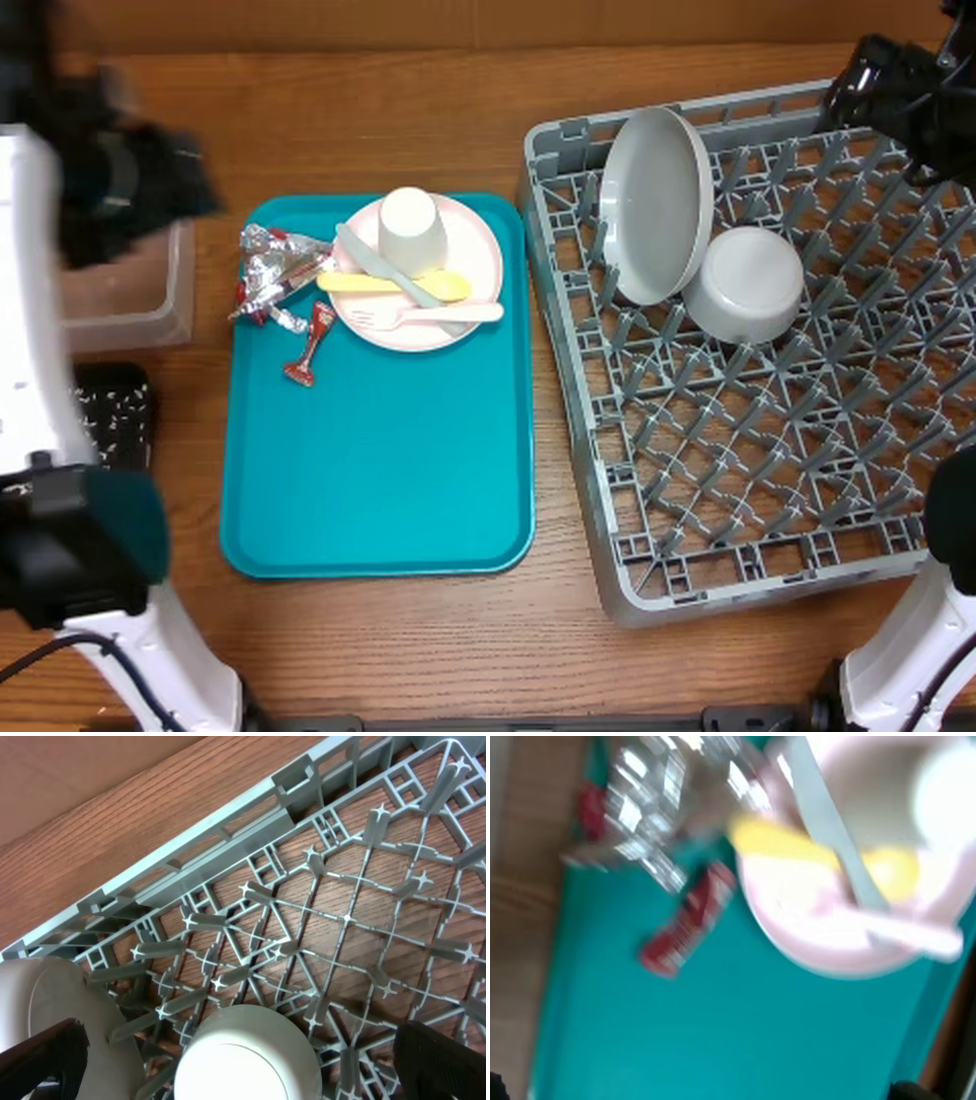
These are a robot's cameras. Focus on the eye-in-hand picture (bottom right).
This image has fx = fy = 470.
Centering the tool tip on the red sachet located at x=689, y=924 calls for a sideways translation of 0.2 inches left.
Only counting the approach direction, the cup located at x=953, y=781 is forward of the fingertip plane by 6.8 inches.
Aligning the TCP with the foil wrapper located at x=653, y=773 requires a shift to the left.
